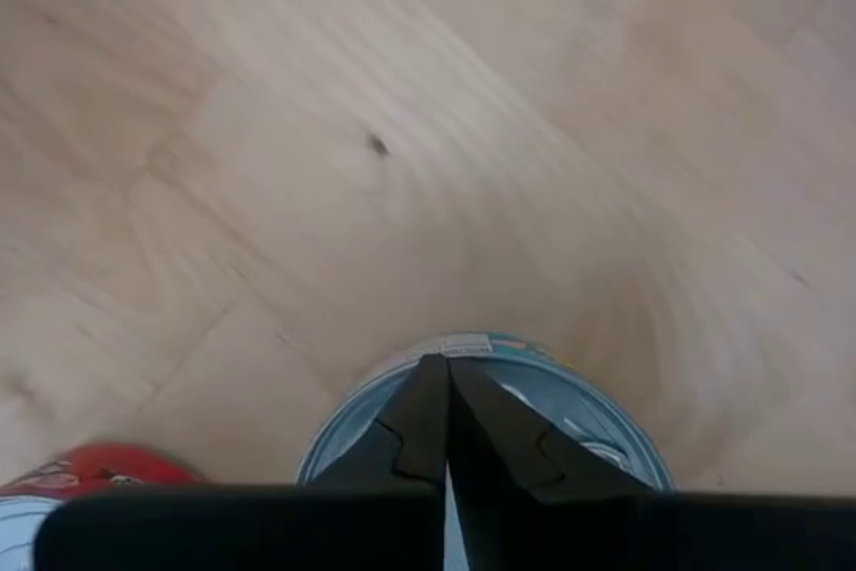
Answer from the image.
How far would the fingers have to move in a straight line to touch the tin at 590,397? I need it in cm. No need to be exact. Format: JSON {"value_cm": 4}
